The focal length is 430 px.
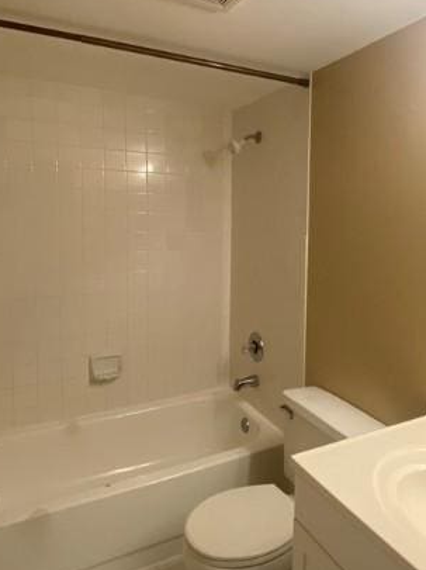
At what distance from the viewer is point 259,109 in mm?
2321

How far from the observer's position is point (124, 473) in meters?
2.55

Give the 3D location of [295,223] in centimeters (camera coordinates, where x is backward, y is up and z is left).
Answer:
(-205, 31, -42)

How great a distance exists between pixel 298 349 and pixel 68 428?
4.36 feet

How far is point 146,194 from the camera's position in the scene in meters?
2.56

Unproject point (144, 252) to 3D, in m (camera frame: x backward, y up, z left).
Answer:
(-2.61, 0.21, 0.38)

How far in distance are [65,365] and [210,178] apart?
1.35m

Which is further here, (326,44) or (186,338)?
(186,338)

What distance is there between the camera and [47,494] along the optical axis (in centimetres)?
240

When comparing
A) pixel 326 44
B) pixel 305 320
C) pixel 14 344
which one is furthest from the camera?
pixel 14 344

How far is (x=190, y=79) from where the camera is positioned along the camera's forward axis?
206 cm

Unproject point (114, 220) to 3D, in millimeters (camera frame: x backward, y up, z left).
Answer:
(-2513, 380, 529)

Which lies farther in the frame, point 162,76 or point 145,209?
point 145,209

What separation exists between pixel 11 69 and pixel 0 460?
1907 mm

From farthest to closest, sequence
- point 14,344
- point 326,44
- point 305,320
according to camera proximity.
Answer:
point 14,344
point 305,320
point 326,44

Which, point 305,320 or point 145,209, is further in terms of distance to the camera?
point 145,209

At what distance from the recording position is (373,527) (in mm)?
901

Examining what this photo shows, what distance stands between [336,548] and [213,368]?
6.13ft

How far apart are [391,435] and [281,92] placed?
1.66 m

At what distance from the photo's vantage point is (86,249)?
249 cm

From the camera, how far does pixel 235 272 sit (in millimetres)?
2741

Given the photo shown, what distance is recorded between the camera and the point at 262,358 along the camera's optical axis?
2.43m

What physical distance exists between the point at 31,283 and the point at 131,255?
523 mm
